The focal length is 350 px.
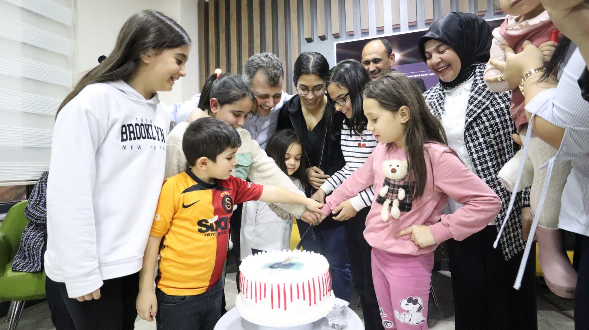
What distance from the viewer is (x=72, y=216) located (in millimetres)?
1097

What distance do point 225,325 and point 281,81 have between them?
4.65 ft

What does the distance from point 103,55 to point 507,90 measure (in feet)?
12.7

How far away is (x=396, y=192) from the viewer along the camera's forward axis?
1.47 meters

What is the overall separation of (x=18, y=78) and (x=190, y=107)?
2.07 m

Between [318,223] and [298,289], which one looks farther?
[318,223]

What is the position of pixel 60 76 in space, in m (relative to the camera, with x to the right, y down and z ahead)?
(-2.26, -0.86, 3.34)

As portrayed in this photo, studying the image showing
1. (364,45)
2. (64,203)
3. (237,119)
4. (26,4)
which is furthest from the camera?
(364,45)

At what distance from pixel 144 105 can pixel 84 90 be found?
0.72ft

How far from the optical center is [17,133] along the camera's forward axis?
3021 mm

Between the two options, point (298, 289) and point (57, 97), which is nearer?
point (298, 289)

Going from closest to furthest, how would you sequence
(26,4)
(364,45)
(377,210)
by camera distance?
(377,210) → (26,4) → (364,45)

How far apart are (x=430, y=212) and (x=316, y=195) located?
2.21 ft

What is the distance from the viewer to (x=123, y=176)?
123 centimetres

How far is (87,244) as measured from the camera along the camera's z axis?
112 cm

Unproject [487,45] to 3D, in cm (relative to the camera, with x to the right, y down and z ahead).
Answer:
(99, -61, 177)

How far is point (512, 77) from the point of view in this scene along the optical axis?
3.32 feet

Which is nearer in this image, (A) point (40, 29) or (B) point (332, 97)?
(B) point (332, 97)

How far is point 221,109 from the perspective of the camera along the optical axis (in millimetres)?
1829

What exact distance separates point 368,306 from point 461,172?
911 mm

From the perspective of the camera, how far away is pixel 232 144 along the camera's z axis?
1.47 metres

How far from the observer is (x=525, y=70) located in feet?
3.05

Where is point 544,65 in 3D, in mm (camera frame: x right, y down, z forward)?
(655, -262, 907)
